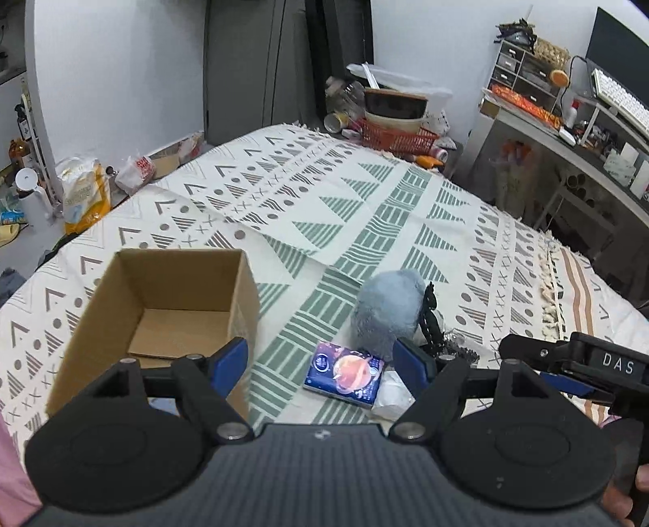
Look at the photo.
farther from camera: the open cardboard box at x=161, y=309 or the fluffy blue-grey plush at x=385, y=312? the open cardboard box
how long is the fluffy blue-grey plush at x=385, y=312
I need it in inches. 3.7 in
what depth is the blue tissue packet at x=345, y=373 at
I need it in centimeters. 27.7 cm
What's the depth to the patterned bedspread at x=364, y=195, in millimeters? 534 mm
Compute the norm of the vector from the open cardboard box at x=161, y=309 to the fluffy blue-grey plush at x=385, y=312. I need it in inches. 10.2 in
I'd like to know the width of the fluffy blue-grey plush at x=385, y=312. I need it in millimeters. 64 mm
